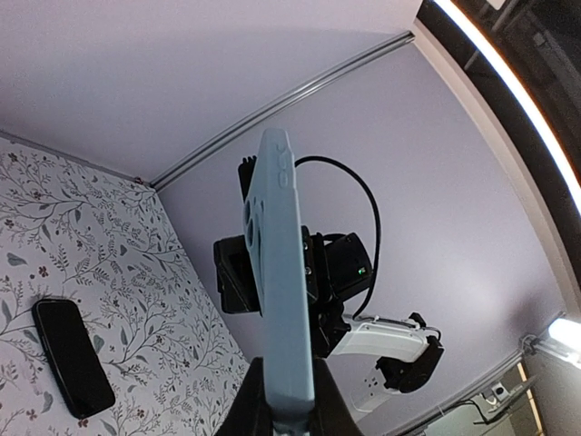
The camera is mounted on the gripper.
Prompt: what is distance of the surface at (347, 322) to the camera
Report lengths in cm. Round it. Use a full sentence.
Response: The camera is separated from the surface at (347, 322) by 39 cm.

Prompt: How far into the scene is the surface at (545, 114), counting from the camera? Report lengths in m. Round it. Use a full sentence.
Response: The estimated depth of the surface at (545, 114) from the camera is 1.45 m.

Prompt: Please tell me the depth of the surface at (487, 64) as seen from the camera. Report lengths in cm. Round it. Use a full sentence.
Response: From the viewpoint of this photo, the surface at (487, 64) is 199 cm away.

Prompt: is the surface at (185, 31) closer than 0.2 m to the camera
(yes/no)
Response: No.

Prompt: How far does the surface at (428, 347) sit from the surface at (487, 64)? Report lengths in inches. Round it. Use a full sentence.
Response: From the surface at (487, 64) to the surface at (428, 347) it is 101 in.

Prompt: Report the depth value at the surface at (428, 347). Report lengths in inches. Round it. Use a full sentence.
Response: Seen from the camera, the surface at (428, 347) lies at a depth of 17 in.

